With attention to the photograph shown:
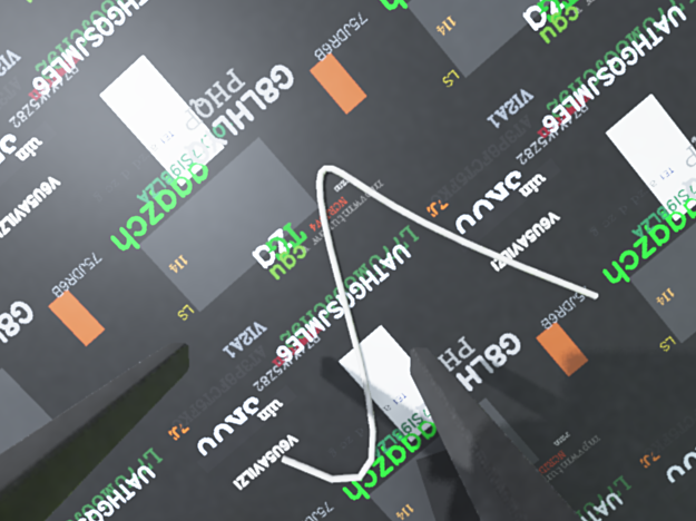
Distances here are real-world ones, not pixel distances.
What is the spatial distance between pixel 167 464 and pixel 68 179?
16.3 cm

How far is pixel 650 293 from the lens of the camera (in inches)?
7.35

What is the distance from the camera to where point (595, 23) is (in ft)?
0.576

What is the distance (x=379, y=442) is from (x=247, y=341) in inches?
3.64

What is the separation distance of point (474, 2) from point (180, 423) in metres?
0.273

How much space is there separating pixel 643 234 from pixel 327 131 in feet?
0.583

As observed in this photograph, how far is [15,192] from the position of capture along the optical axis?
178 millimetres

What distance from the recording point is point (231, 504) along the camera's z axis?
0.633 ft

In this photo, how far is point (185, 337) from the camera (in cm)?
18.5

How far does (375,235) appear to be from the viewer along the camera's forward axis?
0.599ft

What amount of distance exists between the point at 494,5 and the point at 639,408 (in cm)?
23.1

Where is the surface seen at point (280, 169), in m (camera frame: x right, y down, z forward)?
(-0.036, -0.048, 0.179)

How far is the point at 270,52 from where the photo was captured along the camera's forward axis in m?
0.175

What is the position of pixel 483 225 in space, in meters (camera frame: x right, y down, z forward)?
(0.073, -0.019, 0.183)

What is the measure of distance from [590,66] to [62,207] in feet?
0.938

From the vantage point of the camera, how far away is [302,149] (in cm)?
17.9

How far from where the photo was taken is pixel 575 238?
18.4 centimetres

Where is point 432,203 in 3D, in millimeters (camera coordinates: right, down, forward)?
(45, -31, 182)
